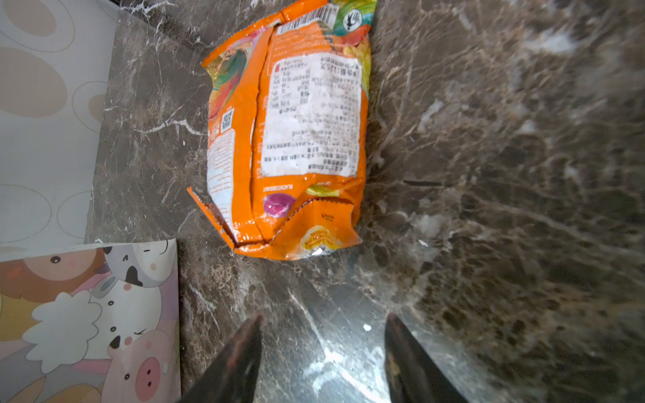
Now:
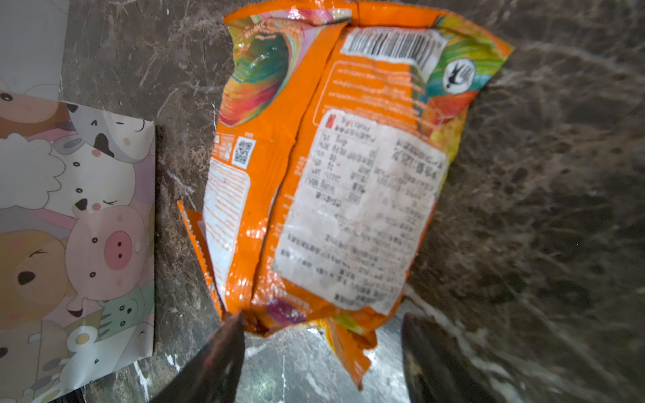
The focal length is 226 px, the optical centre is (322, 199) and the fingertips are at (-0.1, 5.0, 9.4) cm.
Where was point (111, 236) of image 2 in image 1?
[141, 366]
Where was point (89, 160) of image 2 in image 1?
[122, 295]
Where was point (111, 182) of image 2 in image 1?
[140, 312]
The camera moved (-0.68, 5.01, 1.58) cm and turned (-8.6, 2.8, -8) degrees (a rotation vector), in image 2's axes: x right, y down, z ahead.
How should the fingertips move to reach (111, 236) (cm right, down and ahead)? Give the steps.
Same point in image 1: (141, 366)
Lens distortion: small, but non-square pixels can throw off triangulation
Estimated depth ~ 17.5 cm
Right of the camera ~ -16.4 cm
Down from the camera ~ 2.7 cm
Offset = (right, down, depth) - fingertips = (-16.4, 2.7, 17.5) - (-0.1, 5.0, 9.4) = (-16.3, -2.3, 8.1) cm
If I closed now, would that point be between the fingertips? no
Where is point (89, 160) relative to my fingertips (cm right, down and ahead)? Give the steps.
Same point in image 1: (122, 295)
Lens distortion: small, but non-square pixels can throw off triangulation
Estimated depth ~ 17.0 cm
Right of the camera ~ -17.6 cm
Down from the camera ~ -2.8 cm
Offset = (right, down, depth) - fingertips = (-17.6, -2.8, 17.0) - (-0.1, 5.0, 9.4) = (-17.5, -7.8, 7.6) cm
If I closed now, would that point be between the fingertips? no
